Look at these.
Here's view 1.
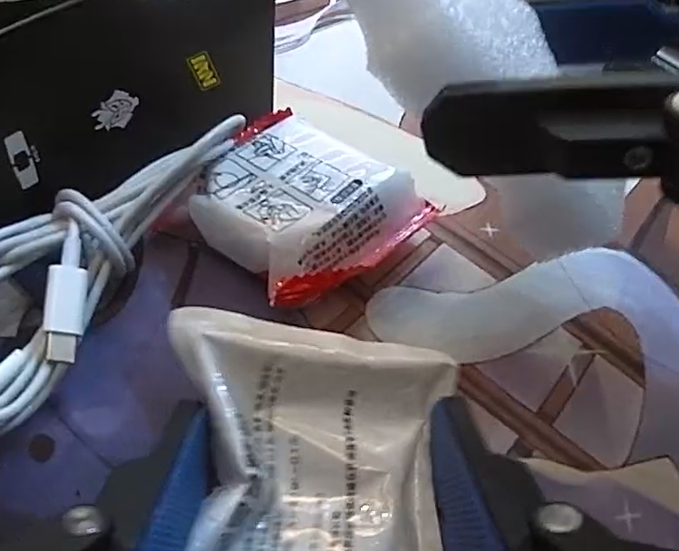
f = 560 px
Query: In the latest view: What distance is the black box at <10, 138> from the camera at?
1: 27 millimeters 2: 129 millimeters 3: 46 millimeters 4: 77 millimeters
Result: 2
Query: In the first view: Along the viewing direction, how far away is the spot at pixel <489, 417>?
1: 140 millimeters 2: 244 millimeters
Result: 1
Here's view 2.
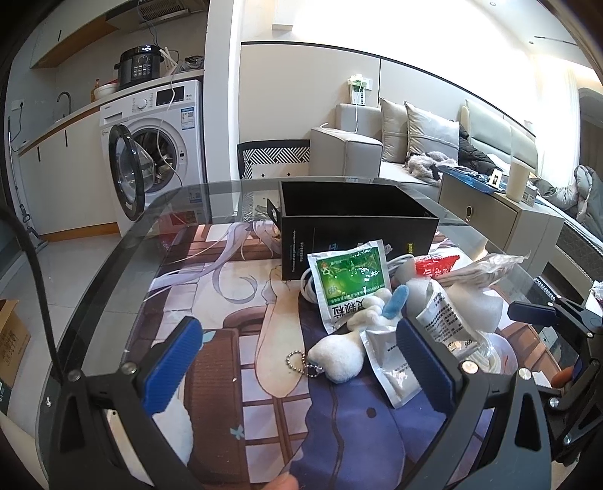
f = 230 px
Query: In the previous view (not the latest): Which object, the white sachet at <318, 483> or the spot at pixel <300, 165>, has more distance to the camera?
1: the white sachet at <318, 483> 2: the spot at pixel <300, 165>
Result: 2
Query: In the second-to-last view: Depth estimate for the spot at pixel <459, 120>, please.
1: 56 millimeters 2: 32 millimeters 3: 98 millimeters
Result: 3
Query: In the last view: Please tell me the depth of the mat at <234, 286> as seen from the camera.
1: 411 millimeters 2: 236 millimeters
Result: 2
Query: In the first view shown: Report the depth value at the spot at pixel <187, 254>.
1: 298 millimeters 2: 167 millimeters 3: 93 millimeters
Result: 2
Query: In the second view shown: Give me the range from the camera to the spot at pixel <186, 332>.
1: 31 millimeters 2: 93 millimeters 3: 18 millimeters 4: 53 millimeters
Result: 2
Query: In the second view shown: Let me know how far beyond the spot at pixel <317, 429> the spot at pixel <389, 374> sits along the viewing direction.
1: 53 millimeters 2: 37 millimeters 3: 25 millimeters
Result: 3
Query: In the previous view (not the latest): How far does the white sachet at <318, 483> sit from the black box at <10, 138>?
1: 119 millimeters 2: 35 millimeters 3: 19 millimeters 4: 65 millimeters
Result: 1
